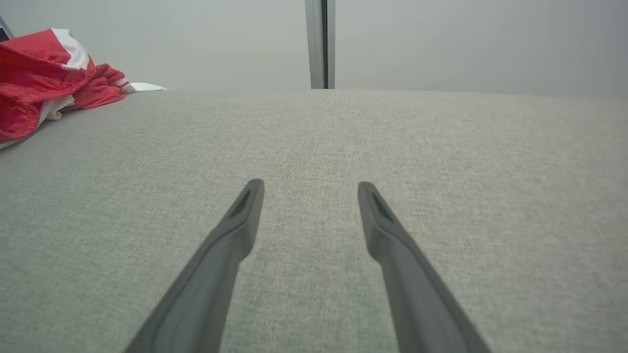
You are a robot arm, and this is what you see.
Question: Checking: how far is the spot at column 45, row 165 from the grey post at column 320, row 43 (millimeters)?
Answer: 540

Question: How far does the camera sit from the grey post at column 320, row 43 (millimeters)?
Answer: 572

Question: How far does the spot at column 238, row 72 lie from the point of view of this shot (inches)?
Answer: 25.6

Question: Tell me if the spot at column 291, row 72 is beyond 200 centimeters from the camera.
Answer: No.

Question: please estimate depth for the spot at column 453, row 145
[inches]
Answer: 7.7

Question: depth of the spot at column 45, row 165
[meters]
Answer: 0.217

